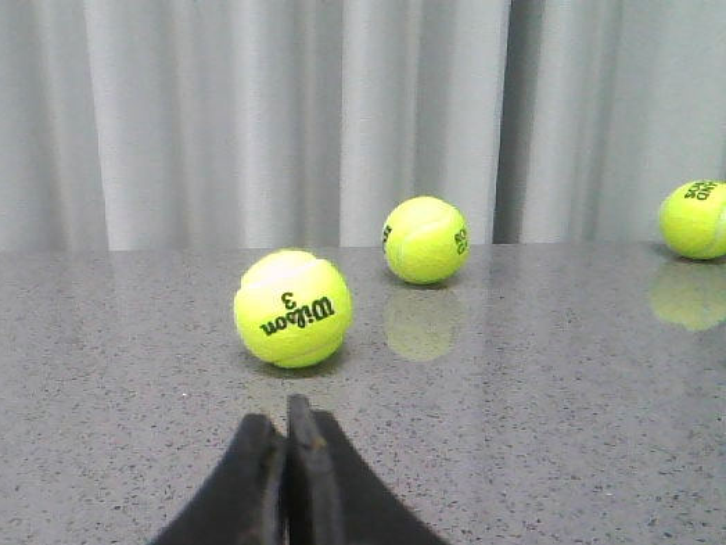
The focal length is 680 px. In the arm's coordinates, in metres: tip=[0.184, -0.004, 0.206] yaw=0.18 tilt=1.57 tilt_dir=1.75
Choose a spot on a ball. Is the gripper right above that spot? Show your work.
Ball: pixel (293, 311)
Spot straight below the gripper: below the picture
Error right in the picture ≈ 0.008 m
Error up in the picture ≈ 0.236 m
Picture right, in the arm's axes = (cos(yaw), sin(yaw)) = (cos(0.18), sin(0.18)) = (0.984, 0.179)
Picture up, in the arm's axes = (-sin(yaw), cos(yaw)) = (-0.179, 0.984)
Move = error right × picture right + error up × picture up = 0.008 × (0.984, 0.179) + 0.236 × (-0.179, 0.984) = (-0.034, 0.234) m
Goal = tip + move = (0.184, -0.004) + (-0.034, 0.234) = (0.150, 0.230) m
Distance to move = √((-0.034)² + 0.234²) = 0.236 m
Lined up (within 0.02 m)? 0.236 ≥ 0.02, so no
